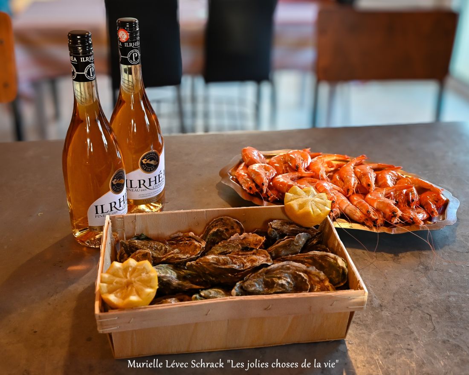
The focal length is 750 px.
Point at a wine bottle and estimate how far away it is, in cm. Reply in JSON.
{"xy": [90, 152], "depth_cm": 99.3}
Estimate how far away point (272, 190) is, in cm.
112.6
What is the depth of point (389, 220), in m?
1.04
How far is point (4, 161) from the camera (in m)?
1.26
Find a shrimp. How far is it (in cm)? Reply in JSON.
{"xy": [341, 204], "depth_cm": 106.3}
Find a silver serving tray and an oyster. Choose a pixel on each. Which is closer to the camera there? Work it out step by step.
Silver serving tray: at (341, 222), depth ~ 103.4 cm
Oyster: at (284, 280), depth ~ 84.3 cm
Compare the depths: 84.3 < 103.4
Answer: oyster
